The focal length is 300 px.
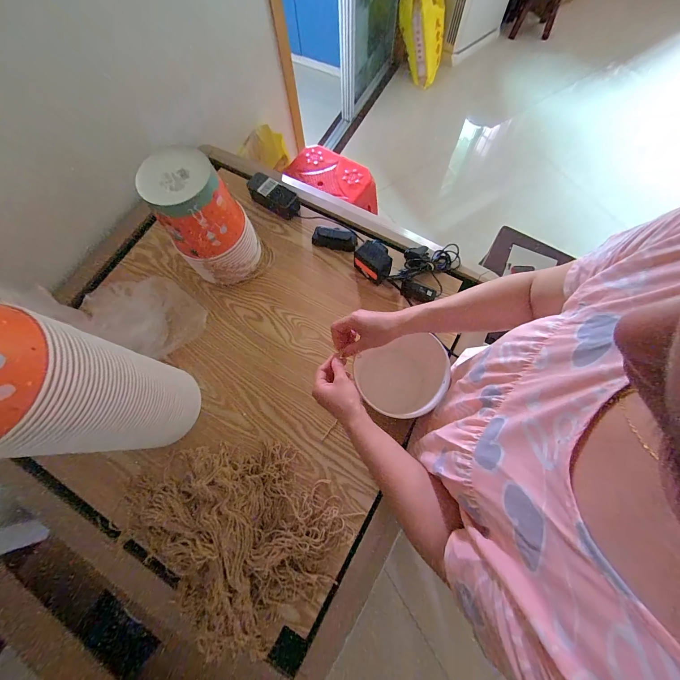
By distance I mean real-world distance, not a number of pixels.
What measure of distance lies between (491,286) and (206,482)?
0.58 meters

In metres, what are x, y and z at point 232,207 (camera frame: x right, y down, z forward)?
(-0.210, -0.260, 0.587)

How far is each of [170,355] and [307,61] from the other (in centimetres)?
225.3

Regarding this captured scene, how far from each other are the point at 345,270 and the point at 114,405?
509mm

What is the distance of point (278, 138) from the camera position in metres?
1.14

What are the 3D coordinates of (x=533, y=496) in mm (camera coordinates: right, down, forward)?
(151, 122, 234)

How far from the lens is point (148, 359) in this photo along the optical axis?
0.54 metres

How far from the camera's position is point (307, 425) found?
61.1 centimetres

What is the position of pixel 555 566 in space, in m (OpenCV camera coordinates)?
(0.145, 0.152, 0.201)

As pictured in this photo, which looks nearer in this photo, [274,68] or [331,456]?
[331,456]

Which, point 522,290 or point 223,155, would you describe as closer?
point 522,290

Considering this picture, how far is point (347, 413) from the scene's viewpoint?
1.428ft

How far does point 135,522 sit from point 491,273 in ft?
2.93

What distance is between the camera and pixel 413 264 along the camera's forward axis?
67.1 centimetres

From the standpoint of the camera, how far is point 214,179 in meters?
0.54

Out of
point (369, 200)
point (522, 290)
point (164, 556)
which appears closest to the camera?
point (522, 290)

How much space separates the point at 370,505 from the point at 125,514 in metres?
0.46

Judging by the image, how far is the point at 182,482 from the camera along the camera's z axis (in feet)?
1.81

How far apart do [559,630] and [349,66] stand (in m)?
2.33

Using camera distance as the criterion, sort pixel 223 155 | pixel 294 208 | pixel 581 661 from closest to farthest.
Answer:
pixel 581 661, pixel 294 208, pixel 223 155

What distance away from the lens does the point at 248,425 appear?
60.9 centimetres

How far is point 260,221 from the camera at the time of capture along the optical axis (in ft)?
2.49
